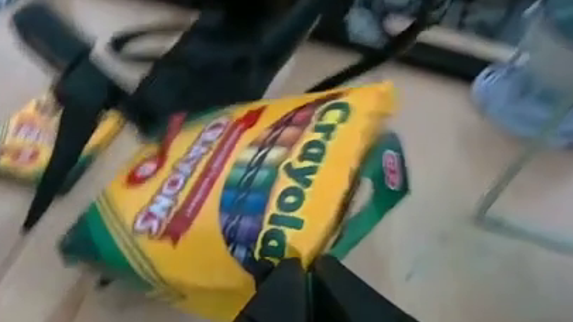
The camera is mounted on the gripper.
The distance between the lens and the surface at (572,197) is 0.464 m.
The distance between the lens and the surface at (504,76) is 0.578 m.
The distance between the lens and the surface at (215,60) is 0.247 m.
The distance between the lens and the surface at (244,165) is 0.137 m.
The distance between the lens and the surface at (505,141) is 0.523 m.
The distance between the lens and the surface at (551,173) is 0.491 m.
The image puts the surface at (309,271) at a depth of 0.102 m.
